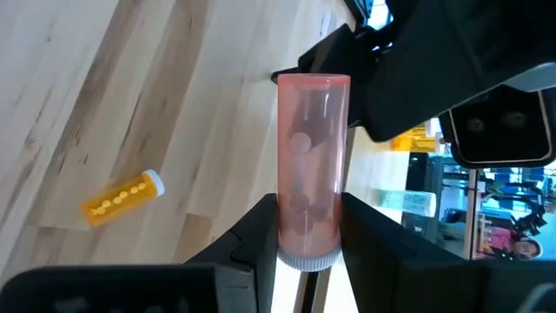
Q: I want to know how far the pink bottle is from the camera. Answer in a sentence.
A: The distance between the lens and the pink bottle is 95 millimetres.
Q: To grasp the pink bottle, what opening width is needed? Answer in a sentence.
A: Side to side, the width of the pink bottle is about 23 millimetres.
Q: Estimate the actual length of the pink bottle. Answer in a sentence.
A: The overall length of the pink bottle works out to 66 millimetres.
